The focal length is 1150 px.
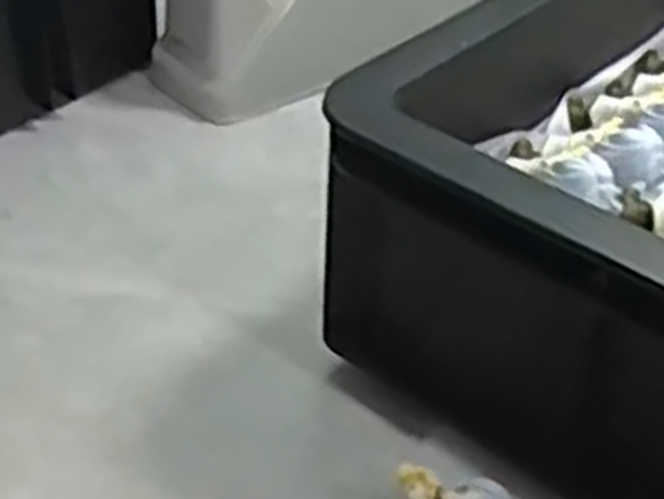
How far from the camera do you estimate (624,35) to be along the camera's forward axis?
0.547 m

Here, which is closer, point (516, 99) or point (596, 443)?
point (596, 443)

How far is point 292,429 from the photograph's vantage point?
0.457 metres

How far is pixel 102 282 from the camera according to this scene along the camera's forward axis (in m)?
0.526

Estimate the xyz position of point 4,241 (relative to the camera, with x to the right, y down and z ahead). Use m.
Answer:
(-0.153, -0.004, 0.550)

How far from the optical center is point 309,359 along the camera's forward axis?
0.492 metres

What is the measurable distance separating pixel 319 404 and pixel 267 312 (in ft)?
0.200

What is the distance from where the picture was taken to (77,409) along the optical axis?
0.458 m

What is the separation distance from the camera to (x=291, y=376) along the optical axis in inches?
18.95

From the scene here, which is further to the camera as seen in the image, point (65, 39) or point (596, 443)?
point (65, 39)

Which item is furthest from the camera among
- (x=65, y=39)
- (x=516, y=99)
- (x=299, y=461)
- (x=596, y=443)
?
(x=65, y=39)

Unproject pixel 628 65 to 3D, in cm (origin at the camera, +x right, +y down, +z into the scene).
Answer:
(14.2, -8.8, 54.9)

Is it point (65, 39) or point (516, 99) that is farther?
point (65, 39)

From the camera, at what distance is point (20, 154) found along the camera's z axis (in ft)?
1.984

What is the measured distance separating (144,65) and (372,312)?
0.271 meters

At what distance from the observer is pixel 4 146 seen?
604mm

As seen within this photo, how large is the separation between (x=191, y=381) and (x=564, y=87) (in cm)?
21.2

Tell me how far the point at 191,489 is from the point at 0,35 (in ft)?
0.869

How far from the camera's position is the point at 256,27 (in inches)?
24.46

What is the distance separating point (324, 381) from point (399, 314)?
56 millimetres

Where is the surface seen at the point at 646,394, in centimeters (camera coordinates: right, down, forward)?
(10.4, 4.8, 37.6)

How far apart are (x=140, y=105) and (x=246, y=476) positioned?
0.899 feet

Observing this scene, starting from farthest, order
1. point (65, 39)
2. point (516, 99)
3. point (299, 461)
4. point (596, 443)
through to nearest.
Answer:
point (65, 39), point (516, 99), point (299, 461), point (596, 443)
